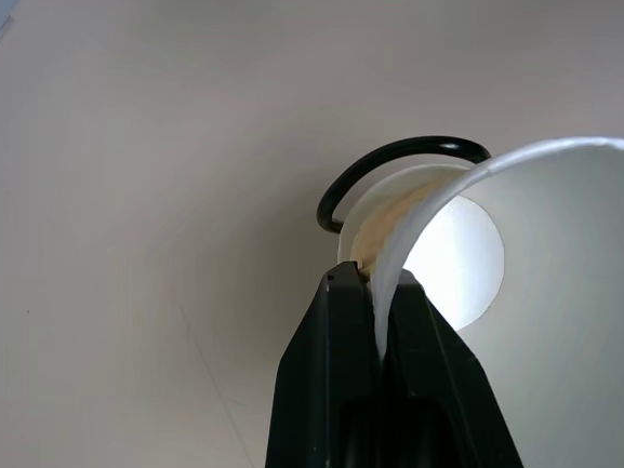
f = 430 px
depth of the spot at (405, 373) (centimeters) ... 6.0
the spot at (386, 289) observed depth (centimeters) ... 7.1
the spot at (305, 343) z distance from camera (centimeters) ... 6.6
